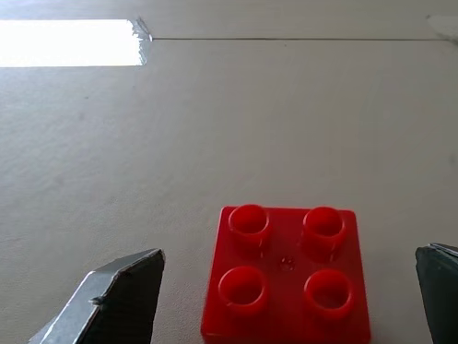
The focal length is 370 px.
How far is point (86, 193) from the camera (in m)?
0.142
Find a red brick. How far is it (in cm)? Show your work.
Position in the image: (286, 297)
Opposite edges: (205, 297), (366, 301)
Size in pixels = √((366 - 205)² + (301 - 297)²) = 161 px
Physical size ≈ 3.7 cm
Distance = focal length · physical size / size in pixels = 370 · 3.7 / 161 = 8.5 cm
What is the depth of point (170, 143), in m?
0.157
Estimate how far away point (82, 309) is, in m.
0.065
